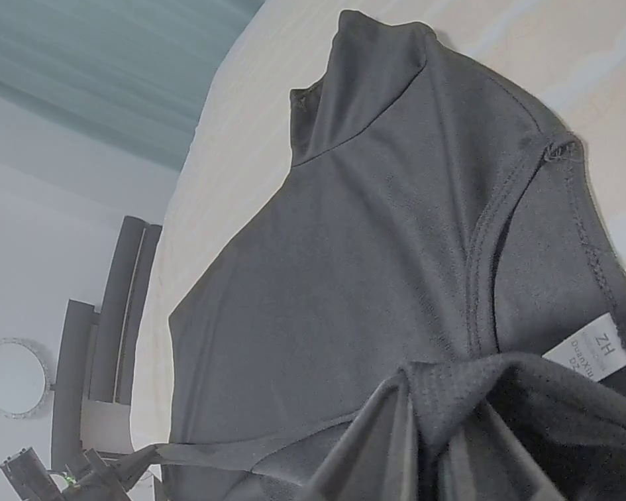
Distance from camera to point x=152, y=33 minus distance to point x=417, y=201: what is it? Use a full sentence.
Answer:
Compared with point x=417, y=201, point x=152, y=33 is farther from the lens by 53.8 inches.
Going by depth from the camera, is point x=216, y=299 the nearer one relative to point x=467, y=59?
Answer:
No
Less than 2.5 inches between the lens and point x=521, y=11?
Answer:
No
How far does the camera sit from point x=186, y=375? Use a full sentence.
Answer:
The camera sees point x=186, y=375 at a depth of 18.4 inches.
